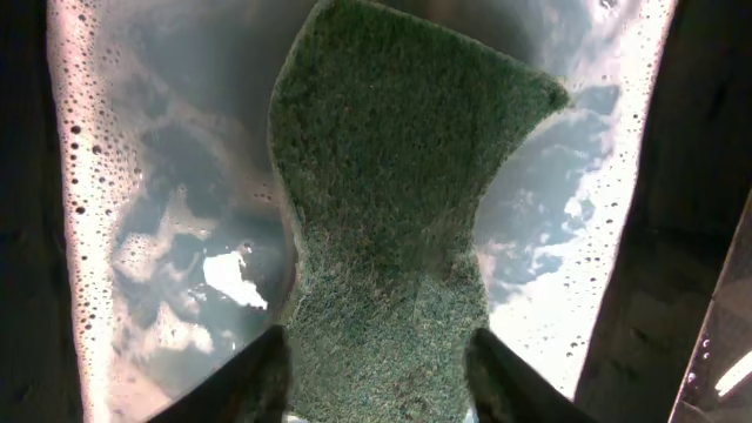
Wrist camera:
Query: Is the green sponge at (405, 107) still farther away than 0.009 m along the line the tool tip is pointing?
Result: yes
